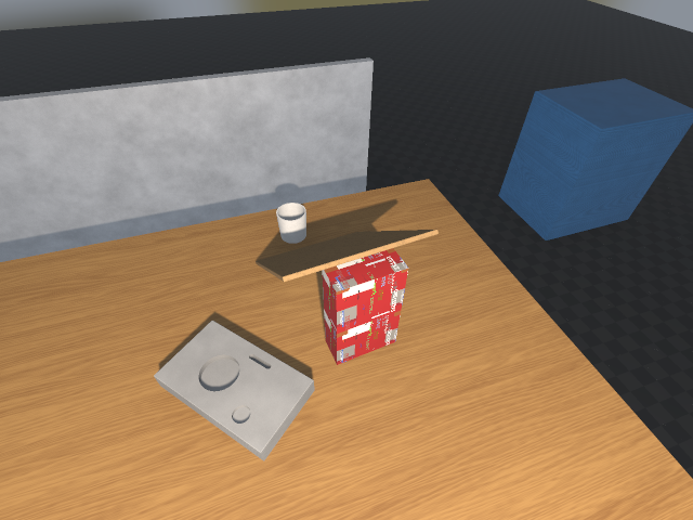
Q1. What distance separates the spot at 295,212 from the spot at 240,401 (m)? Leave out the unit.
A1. 0.289

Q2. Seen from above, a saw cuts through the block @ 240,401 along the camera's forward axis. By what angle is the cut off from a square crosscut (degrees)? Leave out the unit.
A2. 31

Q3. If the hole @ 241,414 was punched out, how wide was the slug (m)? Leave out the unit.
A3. 0.017

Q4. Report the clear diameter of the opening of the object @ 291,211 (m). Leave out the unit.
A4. 0.039

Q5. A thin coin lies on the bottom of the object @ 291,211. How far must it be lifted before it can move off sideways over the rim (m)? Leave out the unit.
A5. 0.040

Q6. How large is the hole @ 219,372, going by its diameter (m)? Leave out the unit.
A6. 0.041

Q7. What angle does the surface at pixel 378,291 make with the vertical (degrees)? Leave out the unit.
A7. 0

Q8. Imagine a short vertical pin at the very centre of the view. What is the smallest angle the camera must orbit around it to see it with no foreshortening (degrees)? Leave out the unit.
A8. 45

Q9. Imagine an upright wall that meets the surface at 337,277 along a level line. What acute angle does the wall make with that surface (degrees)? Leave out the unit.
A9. 89

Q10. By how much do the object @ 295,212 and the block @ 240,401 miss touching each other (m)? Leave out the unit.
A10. 0.168

